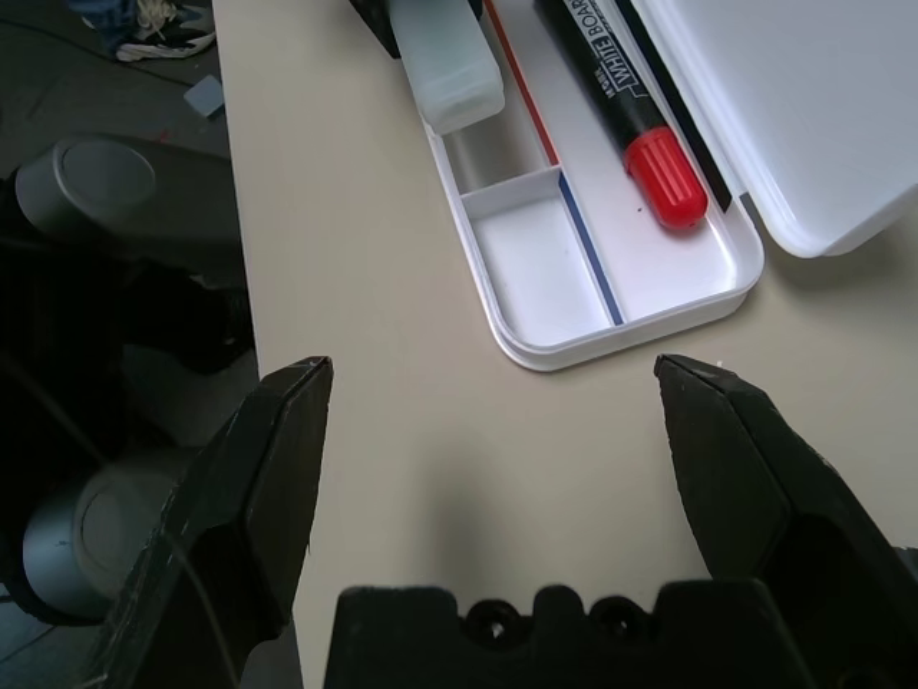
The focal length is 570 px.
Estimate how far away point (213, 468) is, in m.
0.08
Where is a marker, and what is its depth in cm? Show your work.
Location: (654, 158)
Edges: (604, 119), (648, 96)
Span in pixels = √((648 − 604)² + (119 − 96)²) = 50 px
Real span ≈ 1.6 cm
Distance from the camera = focal length × real span / span in pixels = 570 × 1.6 / 50 = 18.2 cm
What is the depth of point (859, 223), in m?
0.14
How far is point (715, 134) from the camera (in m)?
0.18
